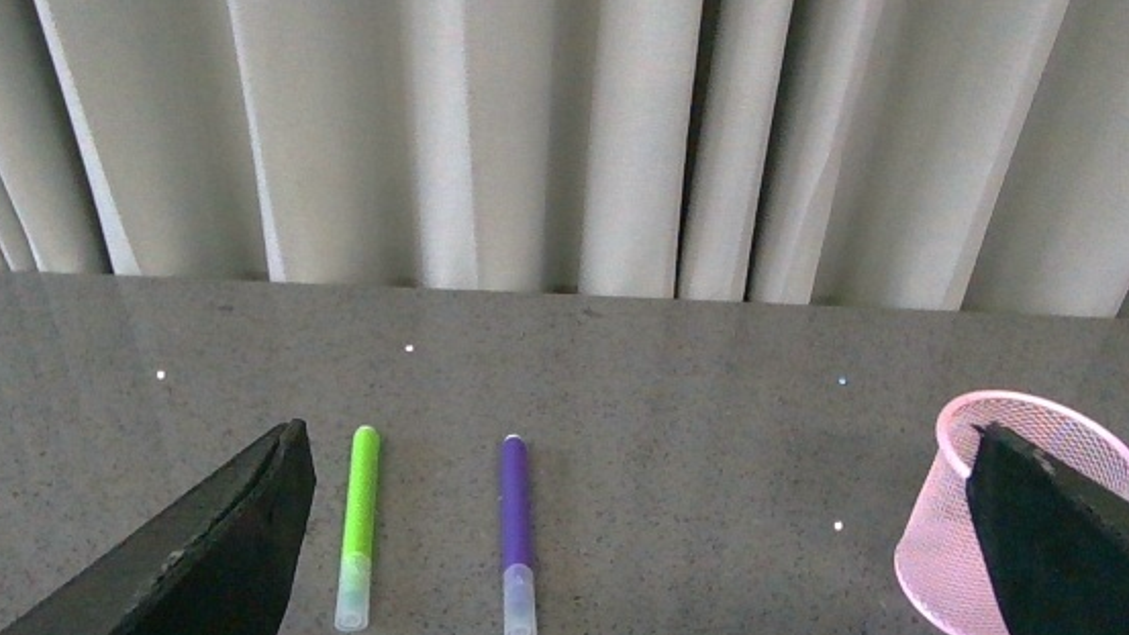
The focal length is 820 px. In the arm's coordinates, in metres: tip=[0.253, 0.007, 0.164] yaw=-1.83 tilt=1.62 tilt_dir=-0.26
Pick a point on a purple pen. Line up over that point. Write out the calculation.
Purple pen: pixel (515, 529)
Going straight down, the gripper lands: below the picture
Offset right in the picture ≈ -0.024 m
Offset up in the picture ≈ 0.249 m
Picture right, in the arm's axes = (cos(yaw), sin(yaw)) = (cos(-1.83), sin(-1.83)) = (-0.256, -0.967)
Picture up, in the arm's axes = (-sin(yaw), cos(yaw)) = (0.967, -0.256)
Move = offset right * picture right + offset up * picture up = -0.024 * (-0.256, -0.967) + 0.249 * (0.967, -0.256) = (0.247, -0.041) m
Target = tip + move = (0.253, 0.007) + (0.247, -0.041) = (0.500, -0.034) m
Distance to move = sqrt(0.247^2 + (-0.041)^2) = 0.250 m
Lined up to begin with (within 0.02 m)? 0.250 >= 0.02, so no
